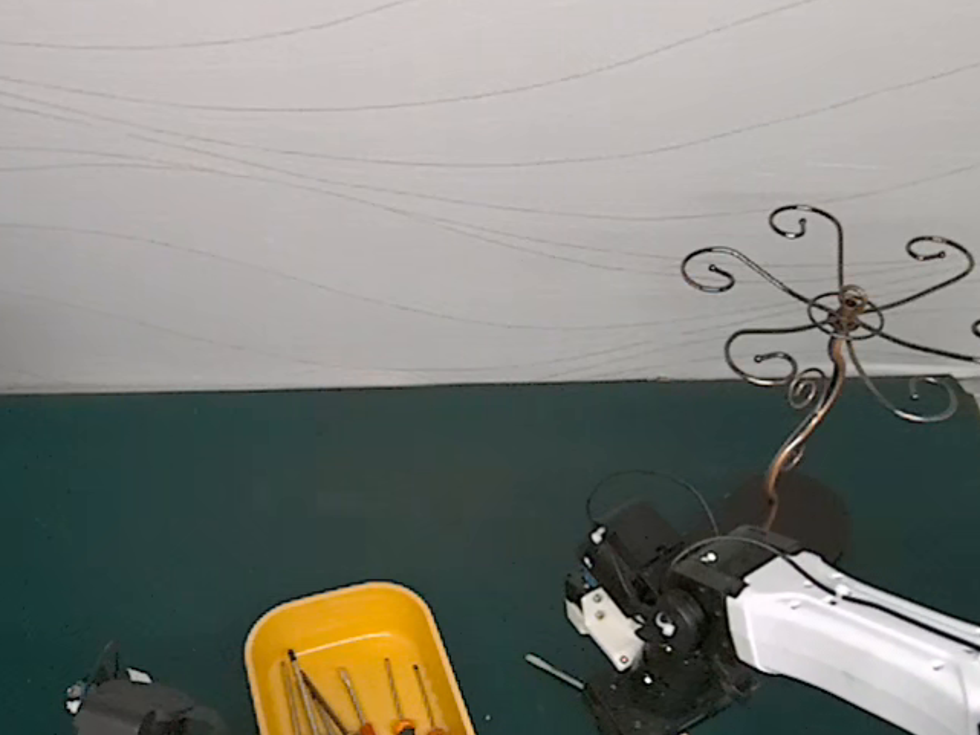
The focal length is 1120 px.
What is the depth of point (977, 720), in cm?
50.1
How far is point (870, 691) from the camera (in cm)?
58.9
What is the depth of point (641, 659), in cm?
80.3
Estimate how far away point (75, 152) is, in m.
1.03
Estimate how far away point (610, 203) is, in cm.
110.7
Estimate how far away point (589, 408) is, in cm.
123.3
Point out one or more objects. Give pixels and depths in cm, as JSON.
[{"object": "brown metal jewelry stand", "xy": [794, 362], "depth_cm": 78.8}]
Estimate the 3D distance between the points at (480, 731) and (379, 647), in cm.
14.3
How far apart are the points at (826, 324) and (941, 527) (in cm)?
36.1
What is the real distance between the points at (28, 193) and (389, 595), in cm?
52.1
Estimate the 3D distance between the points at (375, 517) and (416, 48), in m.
0.45
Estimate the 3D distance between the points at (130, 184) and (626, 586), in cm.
62.3
